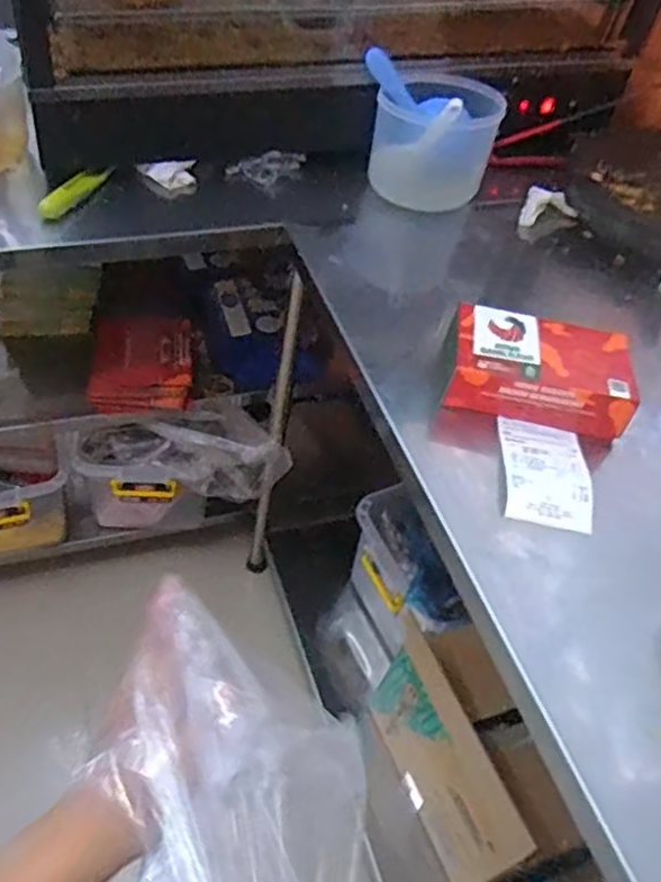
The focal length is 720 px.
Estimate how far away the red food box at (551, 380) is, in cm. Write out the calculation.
Edges: (450, 359), (639, 397)
True size across the view ≈ 20.1 cm
Size in pixels = √((639 - 450)² + (397 - 359)²) = 193 px
Distance from the camera = focal length × true size / size in pixels = 720 × 20.1 / 193 = 75.0 cm
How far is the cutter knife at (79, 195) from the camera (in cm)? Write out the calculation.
Edges: (40, 216), (111, 168)
True size across the view ≈ 11.7 cm
Size in pixels = √((111 - 40)² + (216 - 168)²) = 86 px
Distance from the camera = focal length × true size / size in pixels = 720 × 11.7 / 86 = 98.0 cm
